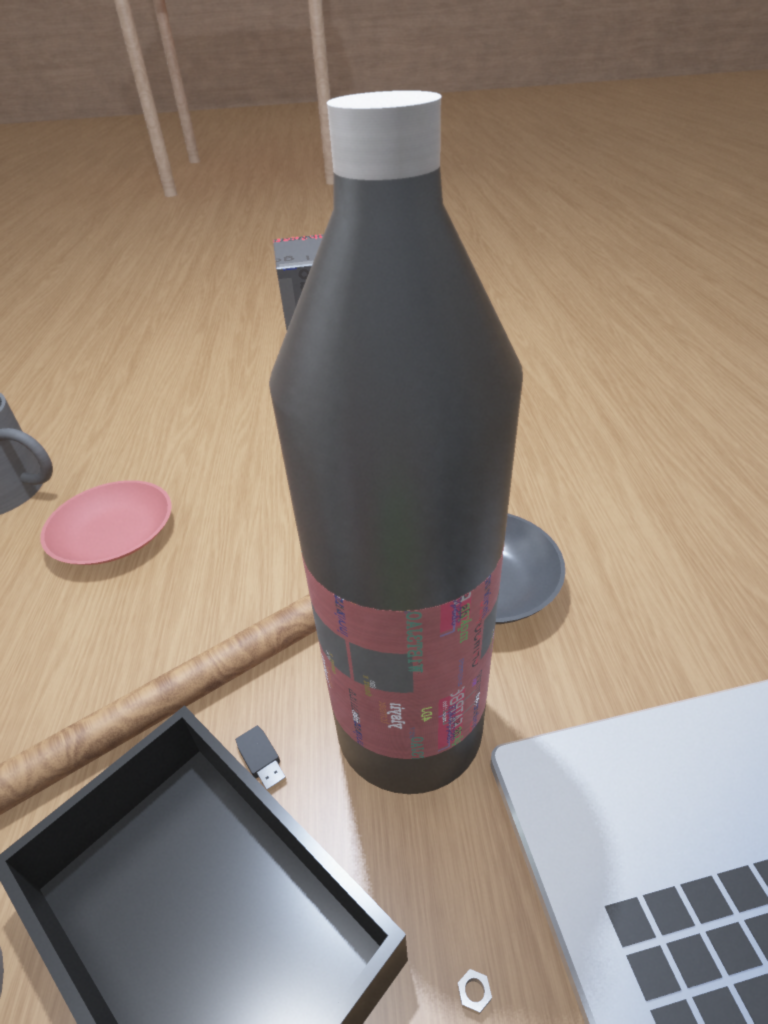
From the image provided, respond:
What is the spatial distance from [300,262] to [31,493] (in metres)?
0.337

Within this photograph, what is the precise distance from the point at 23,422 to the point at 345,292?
24.17 inches

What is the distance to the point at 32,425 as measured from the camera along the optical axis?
645mm

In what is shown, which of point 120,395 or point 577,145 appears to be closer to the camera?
point 120,395

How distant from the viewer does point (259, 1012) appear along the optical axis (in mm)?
258

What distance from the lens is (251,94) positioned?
2536 millimetres

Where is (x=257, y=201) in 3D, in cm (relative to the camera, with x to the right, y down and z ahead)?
(-28.0, -68.8, 132.6)

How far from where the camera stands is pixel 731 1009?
243 mm

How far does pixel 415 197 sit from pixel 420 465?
2.91 inches

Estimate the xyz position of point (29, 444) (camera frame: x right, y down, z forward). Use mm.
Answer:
(-297, -57, 501)

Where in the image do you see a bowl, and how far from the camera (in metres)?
(106,522), 0.510 metres

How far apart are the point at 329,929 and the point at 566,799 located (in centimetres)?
13.2

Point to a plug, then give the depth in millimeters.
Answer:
[261,757], 340 millimeters

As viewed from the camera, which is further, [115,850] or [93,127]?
[93,127]

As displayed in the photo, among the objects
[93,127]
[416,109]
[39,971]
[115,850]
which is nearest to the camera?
[416,109]

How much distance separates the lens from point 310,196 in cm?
133.6

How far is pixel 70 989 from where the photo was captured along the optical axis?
0.237 metres

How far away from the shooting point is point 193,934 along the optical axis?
0.281 metres

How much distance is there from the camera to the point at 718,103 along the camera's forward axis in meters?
2.018
